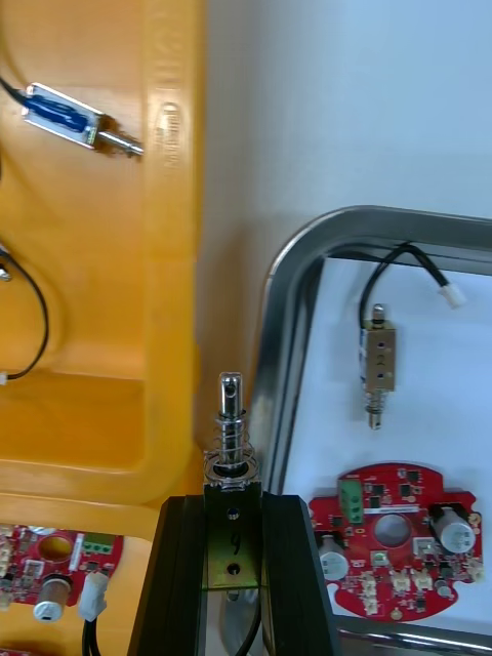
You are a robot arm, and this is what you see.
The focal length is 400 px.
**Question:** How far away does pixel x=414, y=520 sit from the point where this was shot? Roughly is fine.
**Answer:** 21 cm.

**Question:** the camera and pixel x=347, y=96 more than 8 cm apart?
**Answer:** Yes.

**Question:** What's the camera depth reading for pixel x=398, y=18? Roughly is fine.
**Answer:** 16 cm.

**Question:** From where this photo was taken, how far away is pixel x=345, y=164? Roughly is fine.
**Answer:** 18 cm.

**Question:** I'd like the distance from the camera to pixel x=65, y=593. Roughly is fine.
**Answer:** 23 cm.

